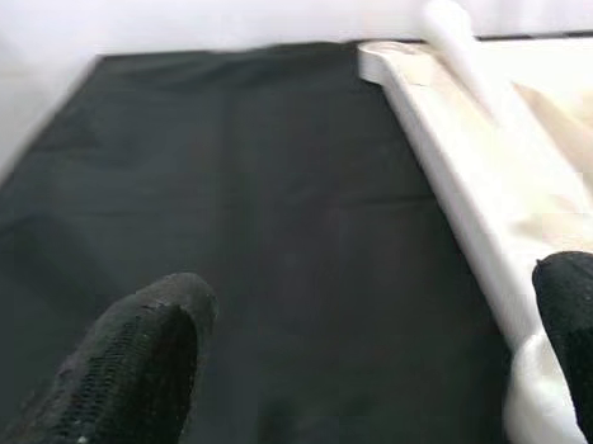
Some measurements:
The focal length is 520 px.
(1) What distance is the spot at column 391, row 226 from the camera at? [centimetres] Tell me briefly.
Solution: That's 30.2 cm.
(2) nearer the camera? the spot at column 188, row 346 or the spot at column 6, row 211
Tell me briefly.
Solution: Pretty sure it's the spot at column 188, row 346.
(3) How far off is the spot at column 479, row 319 from the spot at column 353, row 178? [centimetres] Tell me briefly.
Solution: About 14.6 cm apart.
(4) The spot at column 479, row 319 or the spot at column 353, row 178: which one is nearer the camera? Tell me briefly.
Solution: The spot at column 479, row 319 is nearer.
